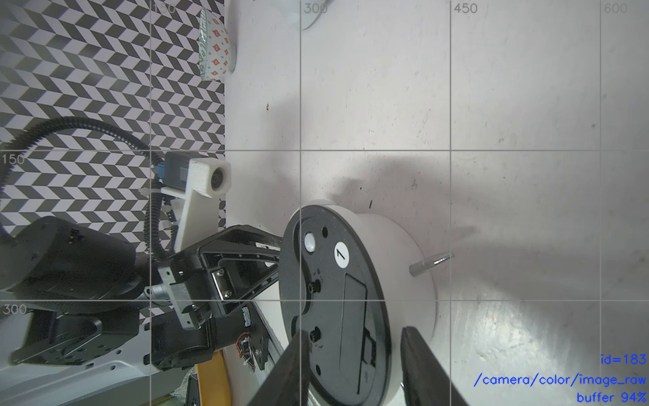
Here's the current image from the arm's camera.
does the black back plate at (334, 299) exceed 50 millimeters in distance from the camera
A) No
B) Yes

B

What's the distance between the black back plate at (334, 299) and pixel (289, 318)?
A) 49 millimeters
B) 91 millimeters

A

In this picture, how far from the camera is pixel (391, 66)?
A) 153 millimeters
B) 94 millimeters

A

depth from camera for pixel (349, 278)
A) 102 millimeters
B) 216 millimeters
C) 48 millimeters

A

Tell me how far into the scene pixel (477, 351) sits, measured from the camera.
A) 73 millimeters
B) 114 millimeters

B

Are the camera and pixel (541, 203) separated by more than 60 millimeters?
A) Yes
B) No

A

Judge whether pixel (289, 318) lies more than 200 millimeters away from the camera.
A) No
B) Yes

A

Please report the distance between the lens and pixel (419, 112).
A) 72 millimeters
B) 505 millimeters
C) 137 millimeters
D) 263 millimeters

C

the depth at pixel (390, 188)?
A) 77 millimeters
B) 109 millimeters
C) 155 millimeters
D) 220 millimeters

C

